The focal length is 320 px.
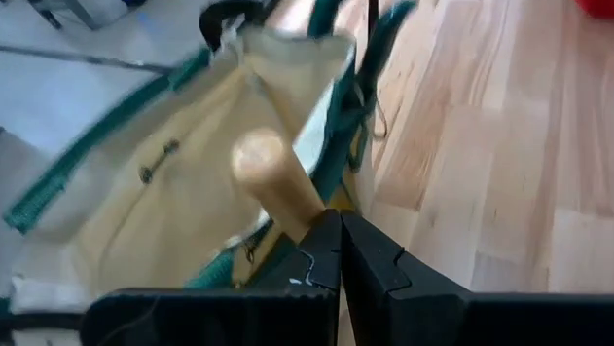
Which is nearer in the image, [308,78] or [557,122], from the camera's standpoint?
[308,78]

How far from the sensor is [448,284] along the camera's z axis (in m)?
0.06

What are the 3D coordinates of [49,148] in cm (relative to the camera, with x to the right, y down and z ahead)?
(-162.6, -15.3, 198.0)

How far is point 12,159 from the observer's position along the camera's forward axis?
2019 mm

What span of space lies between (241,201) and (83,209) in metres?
0.12

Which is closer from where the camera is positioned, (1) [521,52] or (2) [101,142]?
(2) [101,142]

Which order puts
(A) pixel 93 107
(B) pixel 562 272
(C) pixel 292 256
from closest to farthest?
(C) pixel 292 256, (B) pixel 562 272, (A) pixel 93 107

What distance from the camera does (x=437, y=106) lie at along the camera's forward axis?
0.997 feet

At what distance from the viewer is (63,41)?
2.77 m

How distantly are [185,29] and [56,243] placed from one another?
8.506 feet

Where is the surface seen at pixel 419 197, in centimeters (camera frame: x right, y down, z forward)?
(9.3, 2.0, 25.9)

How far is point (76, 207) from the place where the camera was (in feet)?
0.50

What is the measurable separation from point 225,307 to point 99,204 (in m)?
0.16

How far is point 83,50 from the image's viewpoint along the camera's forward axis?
8.506 feet

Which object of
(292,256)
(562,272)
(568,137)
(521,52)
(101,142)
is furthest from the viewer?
(521,52)

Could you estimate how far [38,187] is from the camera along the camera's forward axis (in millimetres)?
163

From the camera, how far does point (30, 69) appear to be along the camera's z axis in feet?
8.64

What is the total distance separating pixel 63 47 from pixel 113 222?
3.41 metres

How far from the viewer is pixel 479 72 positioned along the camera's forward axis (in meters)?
0.31

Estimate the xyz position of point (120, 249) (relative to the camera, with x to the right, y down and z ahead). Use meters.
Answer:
(-0.104, 0.042, 0.174)

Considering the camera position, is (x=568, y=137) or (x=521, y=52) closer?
(x=568, y=137)

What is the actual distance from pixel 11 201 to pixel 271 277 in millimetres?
2422

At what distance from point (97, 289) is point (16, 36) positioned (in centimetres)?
422.1
